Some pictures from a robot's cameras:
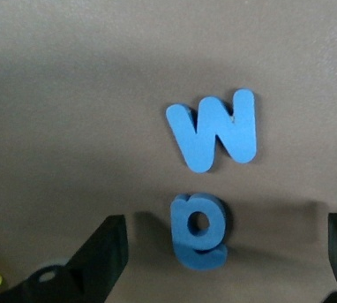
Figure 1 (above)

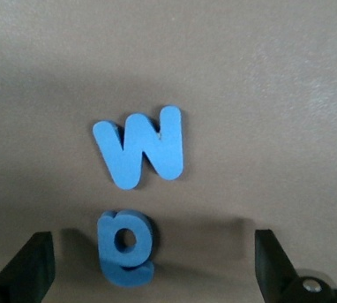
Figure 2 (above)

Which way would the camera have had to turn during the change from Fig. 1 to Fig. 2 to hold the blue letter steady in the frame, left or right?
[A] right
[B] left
B
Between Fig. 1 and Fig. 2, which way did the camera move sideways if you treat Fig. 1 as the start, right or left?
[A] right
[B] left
A
